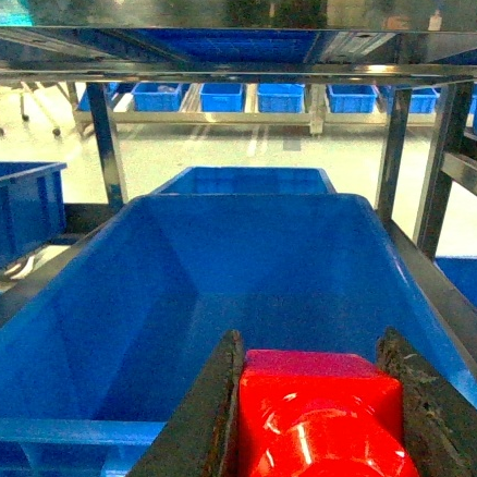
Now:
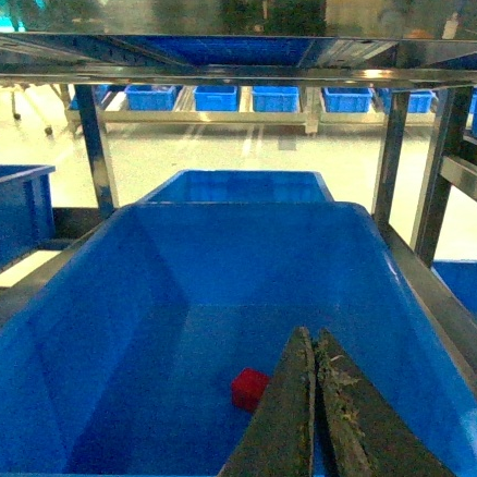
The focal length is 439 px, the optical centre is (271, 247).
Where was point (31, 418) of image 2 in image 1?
[55, 386]
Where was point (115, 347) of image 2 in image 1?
[129, 330]
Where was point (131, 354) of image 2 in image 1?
[143, 338]
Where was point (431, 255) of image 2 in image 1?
[433, 250]
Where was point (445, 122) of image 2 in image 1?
[447, 119]
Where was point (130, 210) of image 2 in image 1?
[141, 201]
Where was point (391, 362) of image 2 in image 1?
hidden
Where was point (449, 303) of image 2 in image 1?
[450, 294]
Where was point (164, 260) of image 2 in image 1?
[174, 250]
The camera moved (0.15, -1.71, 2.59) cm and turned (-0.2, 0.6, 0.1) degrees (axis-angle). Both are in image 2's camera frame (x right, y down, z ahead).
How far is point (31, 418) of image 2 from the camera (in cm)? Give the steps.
Match in image 1: (55, 386)
Lens distortion: small
Corrected for the turn = (55, 386) rotated by (0.2, -0.6, -0.1) degrees = (50, 385)
Disparity in y = 385 - 418 = -33 px
Pixels from centre = 385 - 247 = 138 px
Depth = (focal length * move down - pixels from centre * move ahead) / disparity = (439 * (-1.71) - 138 * 2.59) / (-33) = (-750.69 - 357.42) / (-33) = -1108.11 / (-33) = 33.6 cm
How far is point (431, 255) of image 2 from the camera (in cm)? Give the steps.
Match in image 1: (433, 250)
Lens distortion: small
Corrected for the turn = (433, 250) rotated by (0.2, -0.6, -0.1) degrees = (428, 248)
Disparity in y = 248 - 255 = -7 px, too small to triangulate
Depth by eye ≈ 102.1 cm
